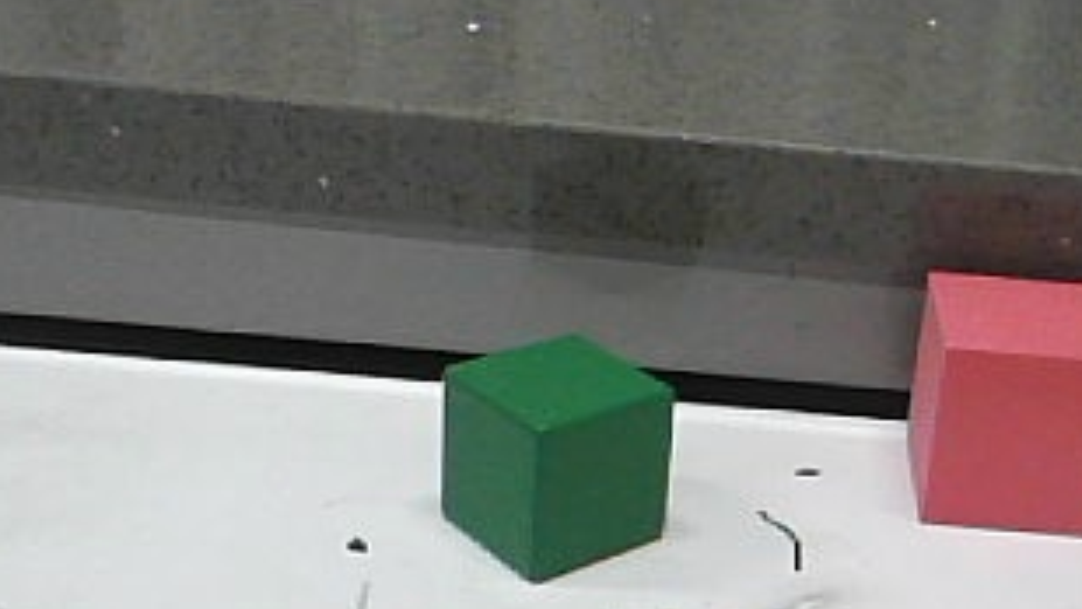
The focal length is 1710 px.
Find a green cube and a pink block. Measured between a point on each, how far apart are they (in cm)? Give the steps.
Green cube: at (555, 432), depth ~ 46.2 cm
Pink block: at (1031, 365), depth ~ 50.5 cm
Gap across the image ~ 13.7 cm
Depth gap = 50.5 - 46.2 = 4.3 cm
Straight-line distance = sqrt(gap across the image**2 + depth gap**2) = sqrt(13.7**2 + 4.3**2) = 14.4 cm
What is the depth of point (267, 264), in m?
0.581
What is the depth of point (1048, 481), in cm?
52.1
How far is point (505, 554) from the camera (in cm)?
48.4
